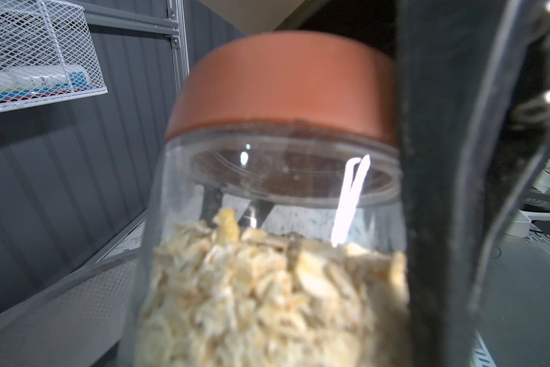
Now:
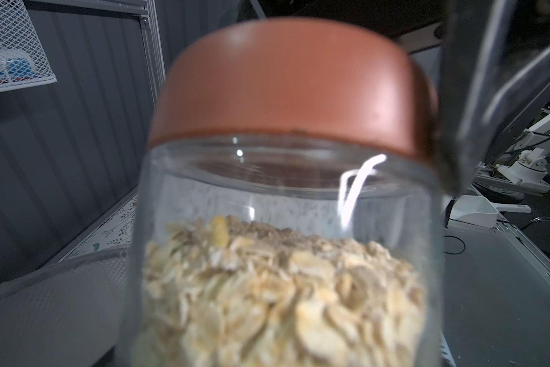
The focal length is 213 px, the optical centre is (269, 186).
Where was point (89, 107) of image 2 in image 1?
[125, 119]
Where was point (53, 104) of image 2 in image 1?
[96, 116]
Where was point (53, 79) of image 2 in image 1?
[105, 90]
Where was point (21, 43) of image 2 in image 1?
[81, 58]
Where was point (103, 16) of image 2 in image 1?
[141, 36]
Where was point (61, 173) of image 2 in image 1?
[98, 181]
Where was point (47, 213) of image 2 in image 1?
[84, 219]
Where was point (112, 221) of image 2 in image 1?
[140, 228]
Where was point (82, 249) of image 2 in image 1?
[113, 253]
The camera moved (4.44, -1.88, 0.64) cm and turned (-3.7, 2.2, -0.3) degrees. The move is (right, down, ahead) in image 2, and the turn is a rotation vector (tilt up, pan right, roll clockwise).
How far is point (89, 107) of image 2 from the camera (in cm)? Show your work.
Same point in image 1: (125, 119)
Lens distortion: small
Without the rotation = (125, 119) rotated by (3.7, -2.2, 0.3) degrees = (110, 101)
Parallax in x = 110 − 89 = 21 px
Pixels from centre = 110 − 269 = -159 px
Depth = (focal length × move right − pixels from centre × move ahead) / parallax = (213 × 4.44 − (-159) × 0.64) / 21 = (945.72 − (-101.76)) / 21 = 1047.48 / 21 = 49.9 cm
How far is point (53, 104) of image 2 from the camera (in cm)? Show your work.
Same point in image 1: (96, 116)
Lens distortion: small
Without the rotation = (96, 116) rotated by (3.7, -2.2, 0.3) degrees = (78, 97)
Parallax in x = 78 − 53 = 25 px
Pixels from centre = 78 − 269 = -191 px
Depth = (focal length × move right − pixels from centre × move ahead) / parallax = (213 × 4.44 − (-191) × 0.64) / 25 = (945.72 − (-122.24)) / 25 = 1067.96 / 25 = 42.7 cm
